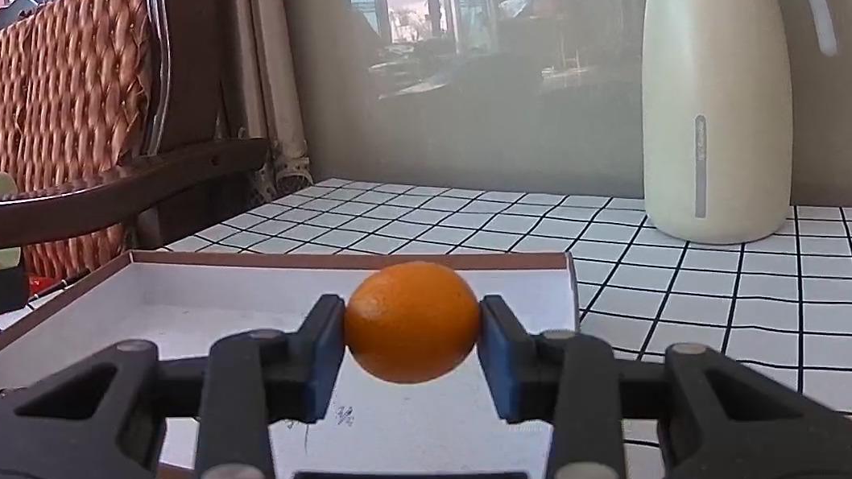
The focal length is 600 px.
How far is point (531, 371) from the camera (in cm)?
9.6
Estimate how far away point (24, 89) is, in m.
0.983
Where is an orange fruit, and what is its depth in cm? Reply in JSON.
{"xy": [411, 315], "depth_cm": 12.6}
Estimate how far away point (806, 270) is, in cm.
36.2
